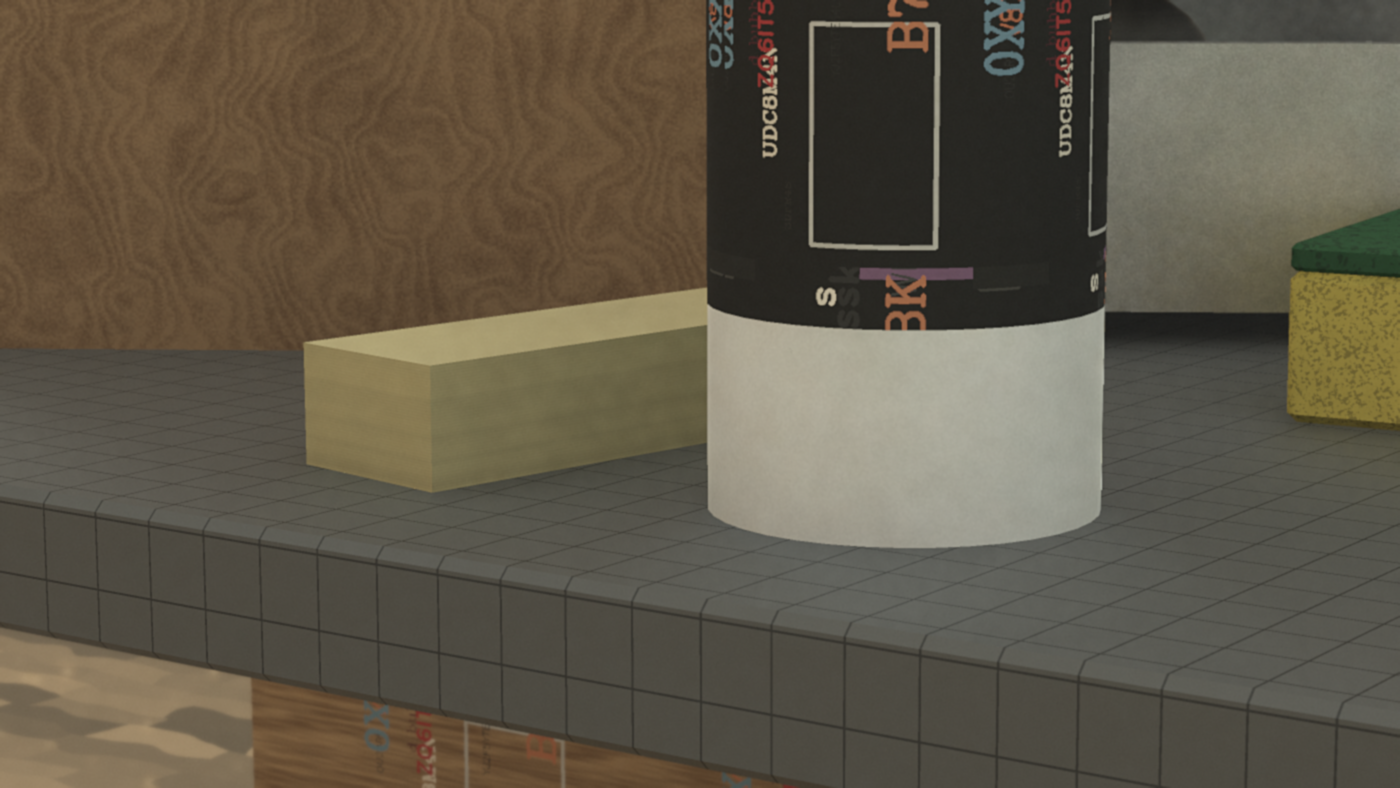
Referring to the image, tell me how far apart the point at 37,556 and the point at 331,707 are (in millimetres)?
1237

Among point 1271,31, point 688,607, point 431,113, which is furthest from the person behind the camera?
point 1271,31

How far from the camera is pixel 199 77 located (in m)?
0.796

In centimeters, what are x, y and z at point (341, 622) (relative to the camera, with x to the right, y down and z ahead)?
(-6.6, 4.2, 58.8)

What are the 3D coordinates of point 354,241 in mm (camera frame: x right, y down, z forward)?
(-87, -38, 801)

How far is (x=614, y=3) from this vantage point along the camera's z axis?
786mm

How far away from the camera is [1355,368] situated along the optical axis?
693 millimetres

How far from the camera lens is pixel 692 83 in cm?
78.9

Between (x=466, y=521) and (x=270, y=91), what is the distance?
0.740 ft

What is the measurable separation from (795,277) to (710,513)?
5.7 centimetres

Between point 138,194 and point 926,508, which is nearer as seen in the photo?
point 926,508

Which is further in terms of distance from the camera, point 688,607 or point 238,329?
point 238,329

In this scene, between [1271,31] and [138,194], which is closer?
[138,194]

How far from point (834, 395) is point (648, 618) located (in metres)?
0.059

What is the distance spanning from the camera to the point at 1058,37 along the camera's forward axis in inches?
22.56

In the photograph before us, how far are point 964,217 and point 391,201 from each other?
0.261 metres

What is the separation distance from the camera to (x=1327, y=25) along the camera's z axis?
4.078 feet

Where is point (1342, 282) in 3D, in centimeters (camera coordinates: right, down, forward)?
(14.0, -2.4, 69.1)

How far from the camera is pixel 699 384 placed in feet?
2.222

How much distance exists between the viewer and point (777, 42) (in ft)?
1.880

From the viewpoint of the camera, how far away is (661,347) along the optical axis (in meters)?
0.668

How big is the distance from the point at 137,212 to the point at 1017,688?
0.366m

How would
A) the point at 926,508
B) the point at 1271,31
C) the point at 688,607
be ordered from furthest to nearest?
the point at 1271,31
the point at 926,508
the point at 688,607
